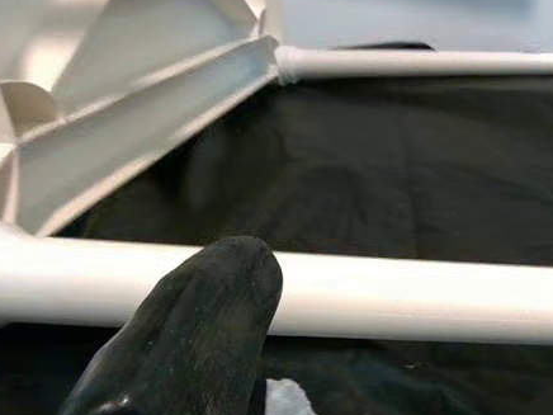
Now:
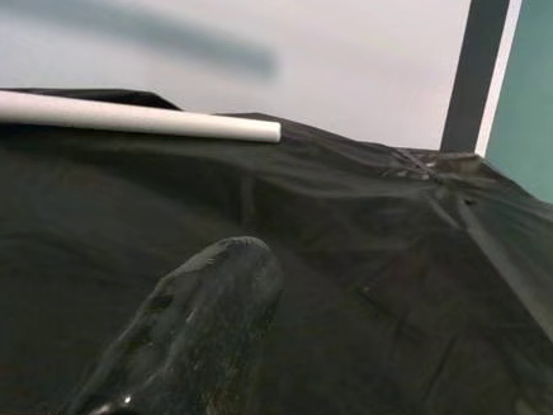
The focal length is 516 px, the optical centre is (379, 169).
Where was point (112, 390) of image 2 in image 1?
on the gripper
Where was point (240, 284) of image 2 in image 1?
on the gripper
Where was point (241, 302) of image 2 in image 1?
on the gripper
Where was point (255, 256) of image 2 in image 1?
on the gripper
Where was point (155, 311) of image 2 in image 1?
on the gripper
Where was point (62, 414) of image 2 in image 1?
on the gripper
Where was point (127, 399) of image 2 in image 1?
on the gripper
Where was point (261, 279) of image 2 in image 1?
on the gripper
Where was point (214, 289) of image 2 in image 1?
on the gripper
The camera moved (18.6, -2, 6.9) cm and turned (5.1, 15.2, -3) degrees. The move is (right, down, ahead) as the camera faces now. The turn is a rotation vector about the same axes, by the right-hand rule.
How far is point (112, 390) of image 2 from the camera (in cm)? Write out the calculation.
Same point in image 1: it moves with the camera, so can't triangulate
Estimated depth ≈ 5.9 cm
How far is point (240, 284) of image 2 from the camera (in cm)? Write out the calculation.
Same point in image 1: it moves with the camera, so can't triangulate
Estimated depth ≈ 8.3 cm
